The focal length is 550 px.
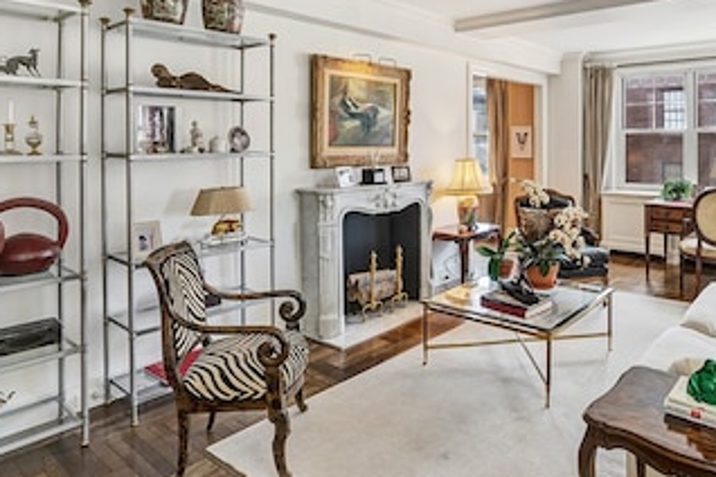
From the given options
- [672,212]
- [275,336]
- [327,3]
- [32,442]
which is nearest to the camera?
[275,336]

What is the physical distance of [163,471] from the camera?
285 cm

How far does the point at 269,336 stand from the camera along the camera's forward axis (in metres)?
2.79

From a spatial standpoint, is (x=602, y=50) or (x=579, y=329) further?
(x=602, y=50)

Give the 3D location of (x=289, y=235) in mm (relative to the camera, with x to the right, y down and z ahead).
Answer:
(-428, -65, 4224)

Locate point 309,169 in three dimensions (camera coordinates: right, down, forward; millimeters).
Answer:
(-309, -544, 4280)

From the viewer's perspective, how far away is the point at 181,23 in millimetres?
3140

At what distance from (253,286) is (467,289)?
57.0 inches

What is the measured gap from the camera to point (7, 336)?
306cm

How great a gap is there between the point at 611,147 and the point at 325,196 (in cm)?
407

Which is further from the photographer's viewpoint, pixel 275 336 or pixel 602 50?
pixel 602 50

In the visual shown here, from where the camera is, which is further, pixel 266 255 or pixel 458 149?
pixel 458 149

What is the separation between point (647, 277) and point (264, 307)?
11.9ft

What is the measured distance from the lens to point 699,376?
1.64 m

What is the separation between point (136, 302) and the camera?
357cm

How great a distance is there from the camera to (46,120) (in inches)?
124

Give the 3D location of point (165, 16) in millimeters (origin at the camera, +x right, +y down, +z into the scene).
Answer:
(-967, -1189, 3059)

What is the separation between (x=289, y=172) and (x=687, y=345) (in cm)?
287

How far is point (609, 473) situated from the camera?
2.34m

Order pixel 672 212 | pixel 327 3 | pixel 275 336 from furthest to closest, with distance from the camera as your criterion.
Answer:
pixel 672 212
pixel 327 3
pixel 275 336

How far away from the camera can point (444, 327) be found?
4292mm

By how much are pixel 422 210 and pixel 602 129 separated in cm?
308

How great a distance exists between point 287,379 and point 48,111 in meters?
1.83
